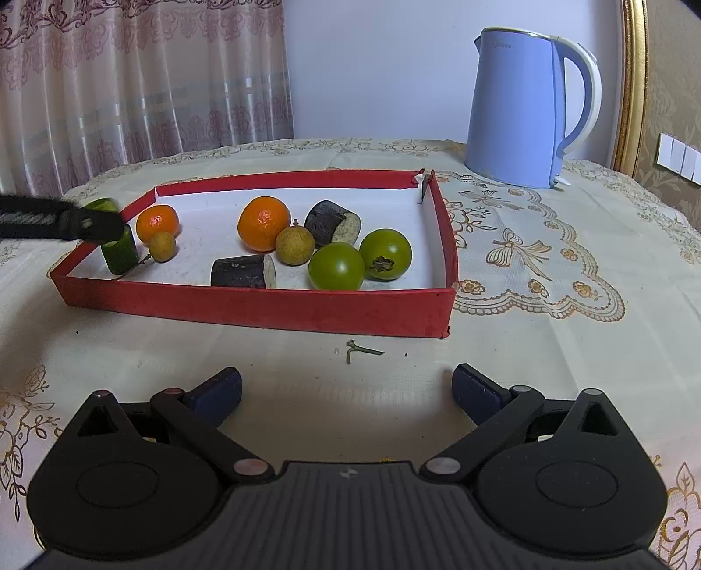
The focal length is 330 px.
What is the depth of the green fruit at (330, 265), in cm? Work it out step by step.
Actual size ≈ 3.3 cm
Endpoints: (309, 265), (364, 265)
Size in the image = 364 - 309 = 55 px
Distance from the camera = focal length × actual size / size in the image = 330 × 3.3 / 55 = 19.8 cm
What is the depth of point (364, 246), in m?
0.206
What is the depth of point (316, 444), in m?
0.131
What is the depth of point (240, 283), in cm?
17.7
